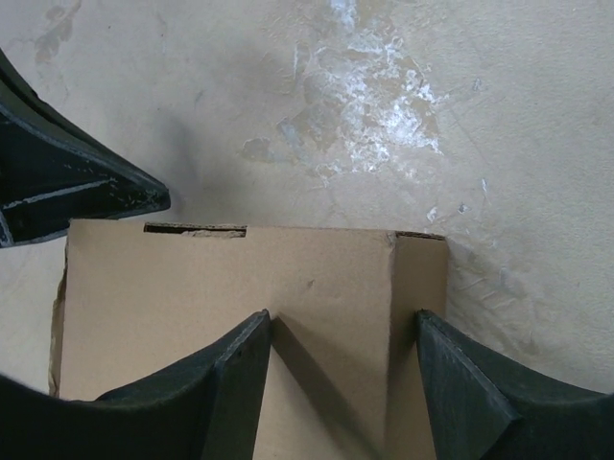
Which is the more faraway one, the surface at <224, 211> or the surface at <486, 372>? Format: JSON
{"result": "surface at <224, 211>"}
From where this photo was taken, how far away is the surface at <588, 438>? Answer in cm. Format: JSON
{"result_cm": 4.5}
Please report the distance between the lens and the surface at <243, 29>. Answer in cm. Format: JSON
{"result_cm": 25.3}
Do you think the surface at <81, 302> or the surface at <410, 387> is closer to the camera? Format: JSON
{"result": "surface at <410, 387>"}
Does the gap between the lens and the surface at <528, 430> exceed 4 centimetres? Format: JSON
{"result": true}
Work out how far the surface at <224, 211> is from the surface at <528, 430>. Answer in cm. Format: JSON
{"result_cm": 21.6}
